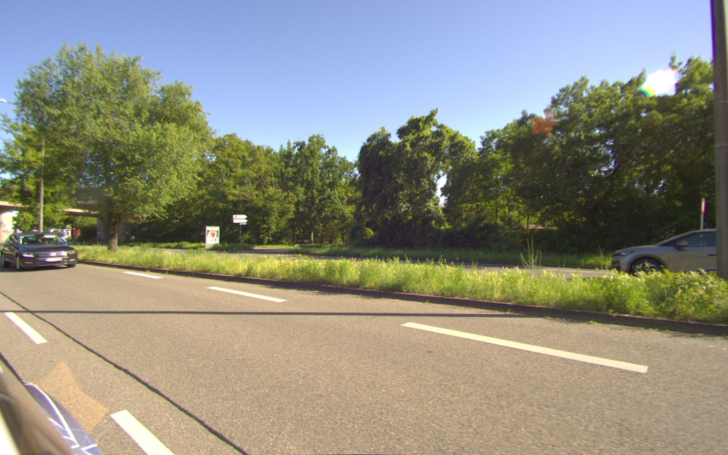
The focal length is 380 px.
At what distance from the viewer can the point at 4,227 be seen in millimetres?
42880

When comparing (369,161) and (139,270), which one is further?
(369,161)

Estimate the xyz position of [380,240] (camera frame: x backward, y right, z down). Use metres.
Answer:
(-34.39, 1.96, 1.23)

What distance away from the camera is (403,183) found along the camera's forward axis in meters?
34.9

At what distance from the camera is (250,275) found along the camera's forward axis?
1076cm

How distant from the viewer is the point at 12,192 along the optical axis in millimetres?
32326

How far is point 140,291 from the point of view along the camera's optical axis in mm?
9808

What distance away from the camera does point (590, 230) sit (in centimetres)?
2403

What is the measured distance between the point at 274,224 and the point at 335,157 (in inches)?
485

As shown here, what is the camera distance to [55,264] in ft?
51.1

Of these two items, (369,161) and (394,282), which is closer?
(394,282)

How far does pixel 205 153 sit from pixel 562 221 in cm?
2719

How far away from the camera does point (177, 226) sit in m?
55.0

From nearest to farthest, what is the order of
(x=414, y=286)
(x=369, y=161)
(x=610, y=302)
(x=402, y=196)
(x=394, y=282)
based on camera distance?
(x=610, y=302) < (x=414, y=286) < (x=394, y=282) < (x=402, y=196) < (x=369, y=161)

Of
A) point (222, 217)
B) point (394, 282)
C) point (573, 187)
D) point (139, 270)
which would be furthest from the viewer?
point (222, 217)

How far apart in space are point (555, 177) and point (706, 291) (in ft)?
57.9

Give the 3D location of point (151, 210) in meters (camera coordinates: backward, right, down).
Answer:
(-17.06, -9.34, -0.69)

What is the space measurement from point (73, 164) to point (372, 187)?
842 inches

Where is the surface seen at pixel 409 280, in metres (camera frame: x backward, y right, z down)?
(-8.13, 1.10, 1.12)

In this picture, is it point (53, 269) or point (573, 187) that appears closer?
point (53, 269)

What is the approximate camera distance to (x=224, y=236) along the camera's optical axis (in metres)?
50.2

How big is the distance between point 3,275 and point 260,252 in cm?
2538

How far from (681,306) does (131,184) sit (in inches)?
755
